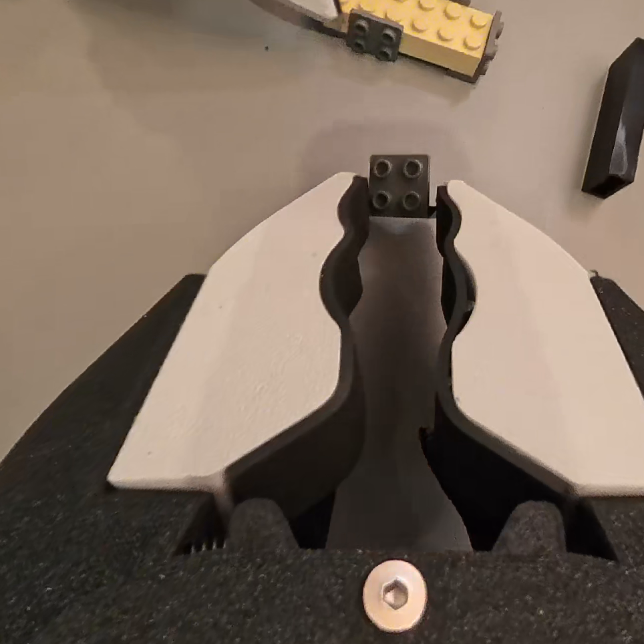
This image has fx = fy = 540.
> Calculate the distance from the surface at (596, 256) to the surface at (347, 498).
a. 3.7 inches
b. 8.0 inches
a. 3.7 inches
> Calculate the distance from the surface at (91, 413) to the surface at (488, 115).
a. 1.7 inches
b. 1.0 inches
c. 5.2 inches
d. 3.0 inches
c. 5.2 inches
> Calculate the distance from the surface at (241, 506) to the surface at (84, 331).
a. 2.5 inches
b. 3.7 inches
b. 3.7 inches
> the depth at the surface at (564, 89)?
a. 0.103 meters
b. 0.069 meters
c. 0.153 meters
c. 0.153 meters
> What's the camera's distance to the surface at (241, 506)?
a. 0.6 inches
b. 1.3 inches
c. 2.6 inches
c. 2.6 inches
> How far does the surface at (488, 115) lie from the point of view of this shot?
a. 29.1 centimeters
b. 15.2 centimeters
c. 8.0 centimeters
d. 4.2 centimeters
b. 15.2 centimeters
